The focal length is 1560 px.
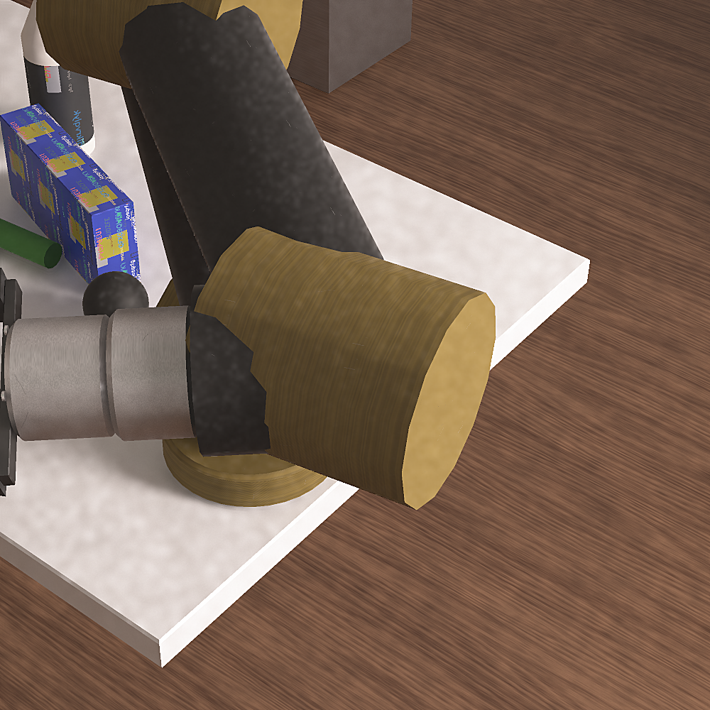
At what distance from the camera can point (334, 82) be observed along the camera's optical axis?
10.154ft

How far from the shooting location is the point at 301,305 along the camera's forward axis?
0.722 meters

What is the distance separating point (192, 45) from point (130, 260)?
556 millimetres

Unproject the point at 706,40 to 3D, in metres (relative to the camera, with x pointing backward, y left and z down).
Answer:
(-3.285, -0.741, -0.661)

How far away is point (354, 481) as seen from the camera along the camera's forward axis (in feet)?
2.407

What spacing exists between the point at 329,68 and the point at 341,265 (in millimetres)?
2378

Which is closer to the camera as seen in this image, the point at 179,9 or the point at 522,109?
the point at 179,9

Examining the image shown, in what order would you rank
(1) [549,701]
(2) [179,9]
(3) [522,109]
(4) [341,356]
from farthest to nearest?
(3) [522,109] > (1) [549,701] > (2) [179,9] > (4) [341,356]

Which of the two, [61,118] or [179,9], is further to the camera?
[61,118]

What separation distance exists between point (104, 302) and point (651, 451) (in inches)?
48.64

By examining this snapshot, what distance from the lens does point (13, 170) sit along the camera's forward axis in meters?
1.475

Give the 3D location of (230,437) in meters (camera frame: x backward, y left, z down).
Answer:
(-0.738, 0.059, 0.039)

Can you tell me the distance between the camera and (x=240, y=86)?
2.704ft

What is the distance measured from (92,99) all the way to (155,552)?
25.50 inches

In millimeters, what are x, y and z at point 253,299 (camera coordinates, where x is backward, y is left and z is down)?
(-728, 48, -26)

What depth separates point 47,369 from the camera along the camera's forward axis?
0.734 m

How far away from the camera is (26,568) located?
117.7 centimetres

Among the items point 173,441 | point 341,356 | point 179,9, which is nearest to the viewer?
point 341,356

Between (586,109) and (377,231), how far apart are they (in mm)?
1694

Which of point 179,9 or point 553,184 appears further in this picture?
point 553,184

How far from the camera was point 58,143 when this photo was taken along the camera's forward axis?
1414mm

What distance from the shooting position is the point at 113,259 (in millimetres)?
1372

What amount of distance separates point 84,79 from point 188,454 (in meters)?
0.490
